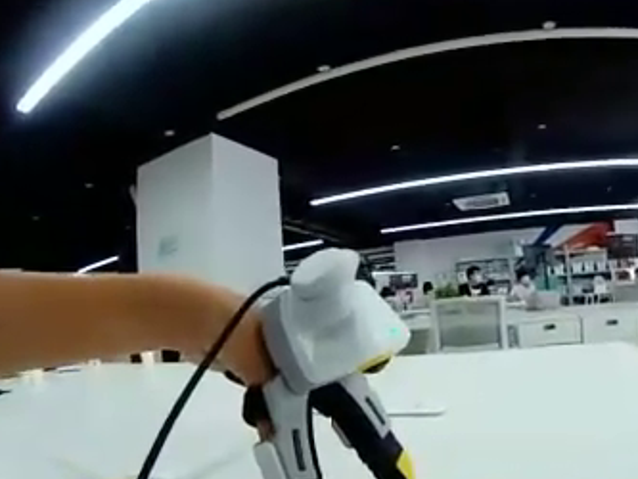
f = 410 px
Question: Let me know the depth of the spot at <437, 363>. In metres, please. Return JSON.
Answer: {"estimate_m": 1.010}

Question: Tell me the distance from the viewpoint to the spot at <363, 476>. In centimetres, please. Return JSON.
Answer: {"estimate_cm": 35.3}

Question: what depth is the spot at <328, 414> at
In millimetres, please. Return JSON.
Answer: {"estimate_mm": 281}

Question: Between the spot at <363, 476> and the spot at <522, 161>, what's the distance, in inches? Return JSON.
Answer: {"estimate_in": 196.7}

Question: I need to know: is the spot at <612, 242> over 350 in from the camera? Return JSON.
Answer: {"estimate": false}

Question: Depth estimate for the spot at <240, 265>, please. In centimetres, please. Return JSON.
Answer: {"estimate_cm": 356.1}

